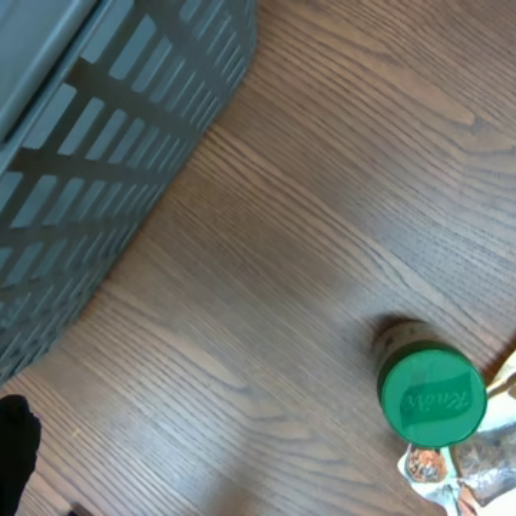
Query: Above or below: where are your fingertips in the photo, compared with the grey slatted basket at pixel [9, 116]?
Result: Below
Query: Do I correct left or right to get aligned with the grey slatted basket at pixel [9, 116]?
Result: Left
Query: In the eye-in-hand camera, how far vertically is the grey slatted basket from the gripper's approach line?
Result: Up 2.0 inches
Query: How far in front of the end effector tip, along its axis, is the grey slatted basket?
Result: About 2.7 inches
